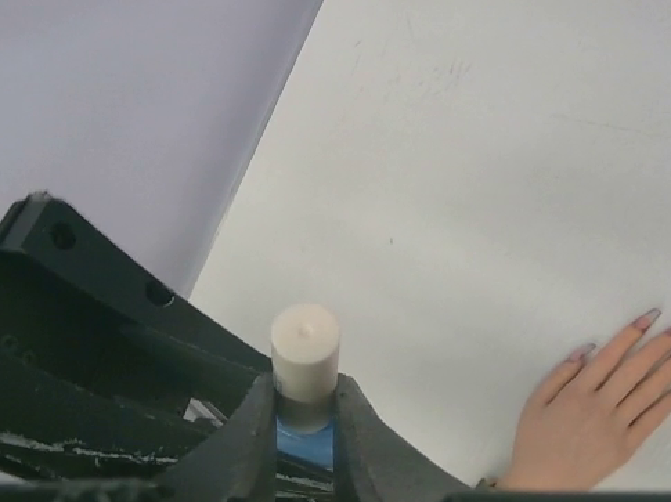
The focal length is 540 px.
The tall cream-white cylindrical cap at pixel (305, 335) within 2.1 inches of the fingers' ends?
yes
